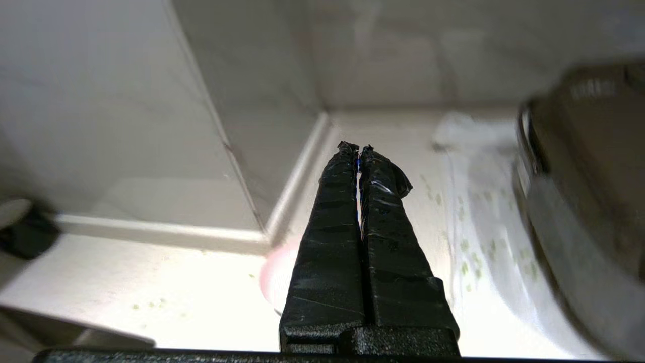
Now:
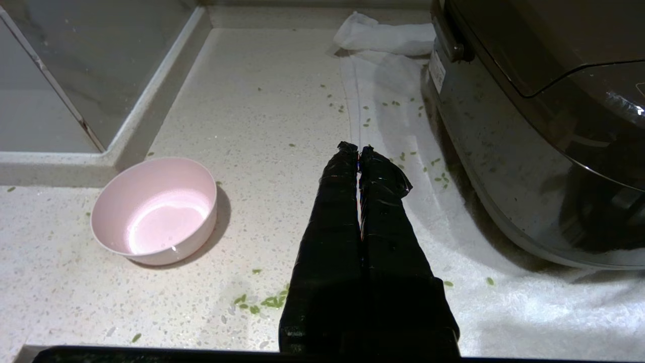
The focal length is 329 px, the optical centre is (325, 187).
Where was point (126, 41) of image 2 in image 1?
[282, 153]
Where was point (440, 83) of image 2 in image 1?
[525, 187]
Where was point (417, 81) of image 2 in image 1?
[509, 176]
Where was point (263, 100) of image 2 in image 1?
hidden
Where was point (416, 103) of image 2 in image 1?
[508, 197]
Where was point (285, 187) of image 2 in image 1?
hidden
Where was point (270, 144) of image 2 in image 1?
hidden
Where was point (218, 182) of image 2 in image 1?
hidden
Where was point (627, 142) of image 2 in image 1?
out of view
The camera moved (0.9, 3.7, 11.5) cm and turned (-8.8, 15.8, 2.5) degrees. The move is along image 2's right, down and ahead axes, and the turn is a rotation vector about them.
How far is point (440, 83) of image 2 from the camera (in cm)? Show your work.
Same point in image 1: (525, 187)
Lens distortion: small
Corrected for the turn = (525, 187) rotated by (8.8, -15.8, -2.5) degrees = (417, 133)
Shift in y = 133 - 83 = 50 px
Pixels from centre = 133 - 187 = -54 px
Depth = (focal length * move down - pixels from centre * move ahead) / shift = (329 * 3.7 - (-54) * 11.5) / 50 = (1217.3 - (-621)) / 50 = 1838.3 / 50 = 36.8 cm
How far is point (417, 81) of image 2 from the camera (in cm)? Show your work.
Same point in image 1: (509, 176)
Lens distortion: small
Corrected for the turn = (509, 176) rotated by (8.8, -15.8, -2.5) degrees = (404, 123)
Shift in y = 123 - 81 = 42 px
Pixels from centre = 123 - 187 = -64 px
Depth = (focal length * move down - pixels from centre * move ahead) / shift = (329 * 3.7 - (-64) * 11.5) / 42 = (1217.3 - (-736)) / 42 = 1953.3 / 42 = 46.5 cm
